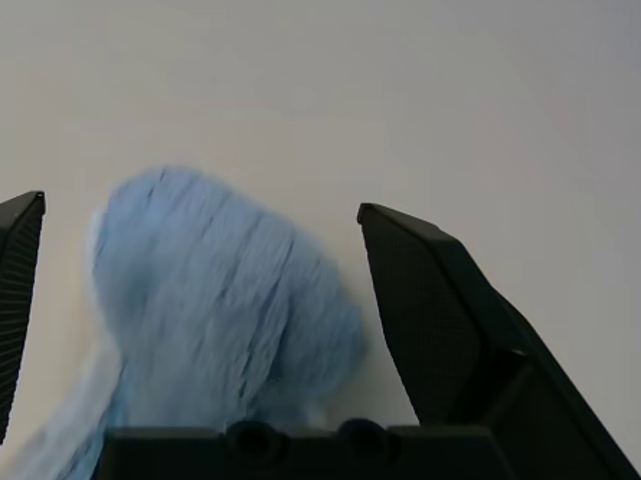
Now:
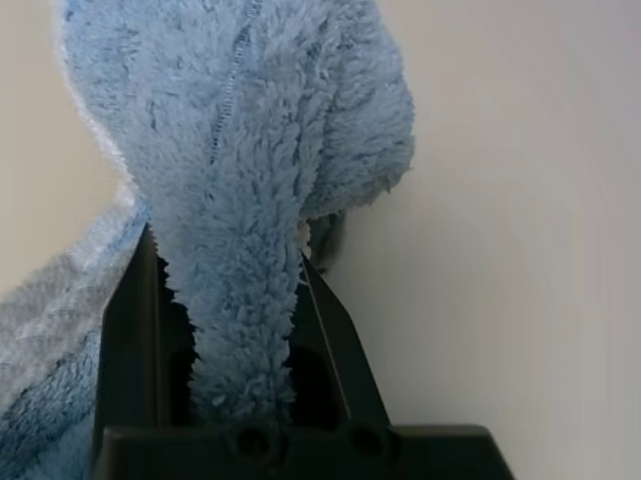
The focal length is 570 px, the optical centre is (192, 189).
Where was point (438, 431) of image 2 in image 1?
on the gripper
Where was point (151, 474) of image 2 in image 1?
on the gripper
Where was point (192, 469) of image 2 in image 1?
on the gripper
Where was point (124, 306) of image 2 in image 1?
on the gripper
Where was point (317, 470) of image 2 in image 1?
on the gripper
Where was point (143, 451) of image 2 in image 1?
on the gripper
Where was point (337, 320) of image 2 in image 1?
on the gripper
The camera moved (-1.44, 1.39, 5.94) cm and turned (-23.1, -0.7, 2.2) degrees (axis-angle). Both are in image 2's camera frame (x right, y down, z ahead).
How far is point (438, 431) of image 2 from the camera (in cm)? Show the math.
Match in image 1: it moves with the camera, so can't triangulate
Estimated depth ≈ 6.8 cm
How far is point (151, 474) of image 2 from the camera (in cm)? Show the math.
Match in image 1: it moves with the camera, so can't triangulate
Estimated depth ≈ 6.2 cm
